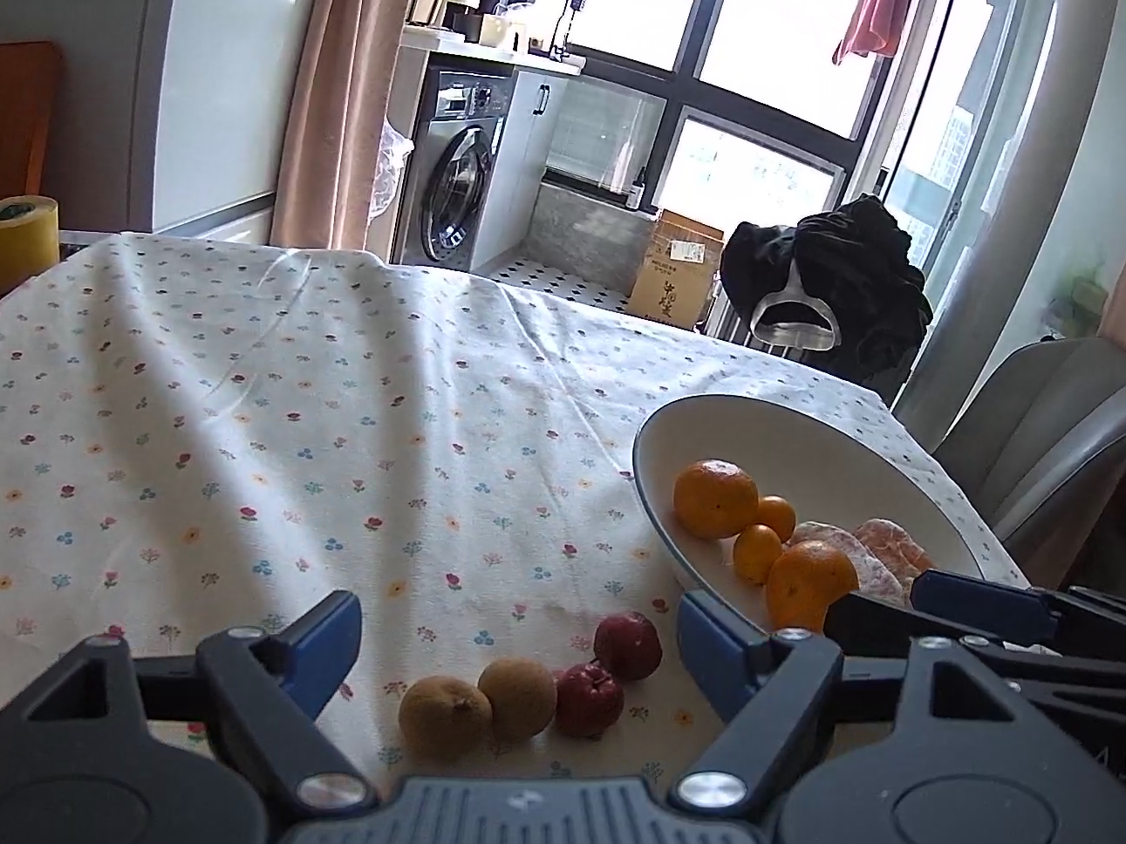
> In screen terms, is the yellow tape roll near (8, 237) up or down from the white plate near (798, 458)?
Up
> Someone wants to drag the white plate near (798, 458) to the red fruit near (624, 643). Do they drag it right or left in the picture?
Left
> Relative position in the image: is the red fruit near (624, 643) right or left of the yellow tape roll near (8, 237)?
Right
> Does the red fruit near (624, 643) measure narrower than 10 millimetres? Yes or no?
No
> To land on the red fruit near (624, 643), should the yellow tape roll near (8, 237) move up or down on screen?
Down
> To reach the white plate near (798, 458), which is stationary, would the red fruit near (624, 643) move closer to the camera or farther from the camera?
Farther
